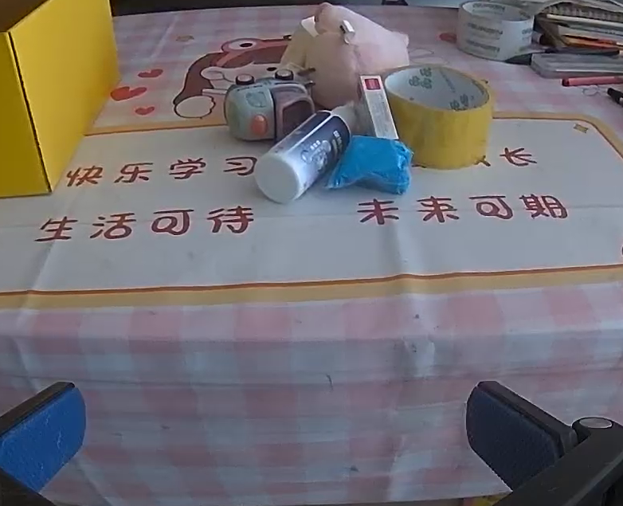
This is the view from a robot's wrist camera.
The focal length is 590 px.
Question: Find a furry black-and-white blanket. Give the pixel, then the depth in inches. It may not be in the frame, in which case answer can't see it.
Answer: can't see it

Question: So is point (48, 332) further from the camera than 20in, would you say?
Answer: no

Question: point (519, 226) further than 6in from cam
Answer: yes

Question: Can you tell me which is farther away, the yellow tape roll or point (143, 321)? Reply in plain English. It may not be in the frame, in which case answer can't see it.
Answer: The yellow tape roll is farther.

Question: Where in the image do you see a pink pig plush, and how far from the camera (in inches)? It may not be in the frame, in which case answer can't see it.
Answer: (350, 51), 16.5in

